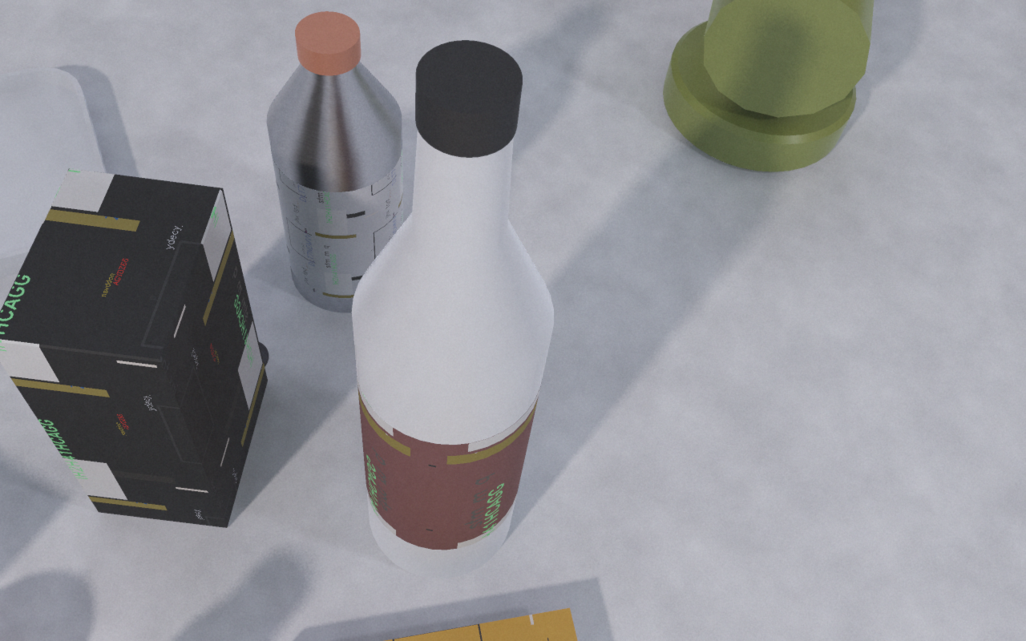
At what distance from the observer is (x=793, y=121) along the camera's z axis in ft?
2.176

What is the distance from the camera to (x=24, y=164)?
62.4 centimetres

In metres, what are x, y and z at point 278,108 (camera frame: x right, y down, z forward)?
(-0.117, -0.105, 0.485)

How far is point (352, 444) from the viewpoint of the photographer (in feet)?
1.763

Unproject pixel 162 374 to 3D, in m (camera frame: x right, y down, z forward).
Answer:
(-0.136, 0.021, 0.377)

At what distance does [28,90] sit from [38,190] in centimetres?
9.2

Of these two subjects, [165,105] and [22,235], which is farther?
[165,105]

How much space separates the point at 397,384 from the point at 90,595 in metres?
0.239

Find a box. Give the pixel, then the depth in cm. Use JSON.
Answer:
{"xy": [139, 345], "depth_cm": 37.2}

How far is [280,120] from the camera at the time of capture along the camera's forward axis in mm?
483

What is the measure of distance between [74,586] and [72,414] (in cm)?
11.8

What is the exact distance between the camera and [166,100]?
671 mm

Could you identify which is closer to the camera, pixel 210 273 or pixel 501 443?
pixel 501 443

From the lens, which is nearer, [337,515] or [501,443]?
[501,443]

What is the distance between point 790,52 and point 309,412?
365 millimetres

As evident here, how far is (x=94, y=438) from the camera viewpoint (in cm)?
43.0

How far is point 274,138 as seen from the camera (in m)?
0.487

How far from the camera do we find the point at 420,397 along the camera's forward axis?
0.348 m
